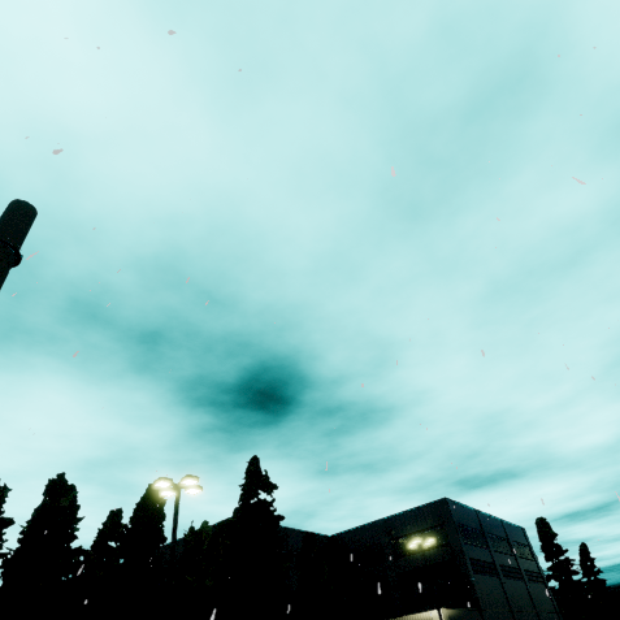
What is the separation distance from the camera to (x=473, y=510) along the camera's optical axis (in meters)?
49.1

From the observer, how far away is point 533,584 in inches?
2025

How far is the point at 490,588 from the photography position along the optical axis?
137 feet

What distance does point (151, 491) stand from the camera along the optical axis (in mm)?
33789

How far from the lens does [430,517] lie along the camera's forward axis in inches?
1756

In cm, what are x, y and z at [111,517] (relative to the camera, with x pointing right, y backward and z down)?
(-2096, -4250, 2260)

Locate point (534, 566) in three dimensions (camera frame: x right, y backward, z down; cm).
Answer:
(3000, -5521, 3519)

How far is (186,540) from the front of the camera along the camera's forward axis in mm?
35946

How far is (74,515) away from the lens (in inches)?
1290

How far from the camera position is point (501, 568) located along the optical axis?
4636 centimetres

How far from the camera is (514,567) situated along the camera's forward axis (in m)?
49.5
